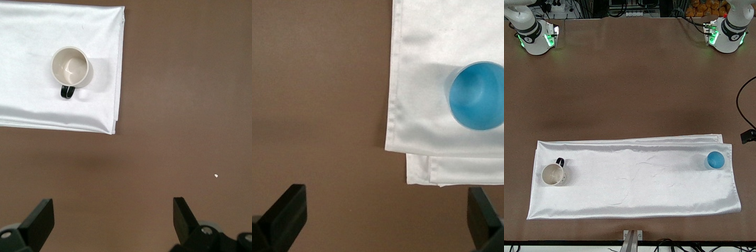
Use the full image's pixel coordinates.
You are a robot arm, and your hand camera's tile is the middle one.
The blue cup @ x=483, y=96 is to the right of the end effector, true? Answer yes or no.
yes
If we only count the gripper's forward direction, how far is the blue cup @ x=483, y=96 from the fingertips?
214 mm
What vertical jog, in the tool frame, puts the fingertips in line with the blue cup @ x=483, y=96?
up 42 mm
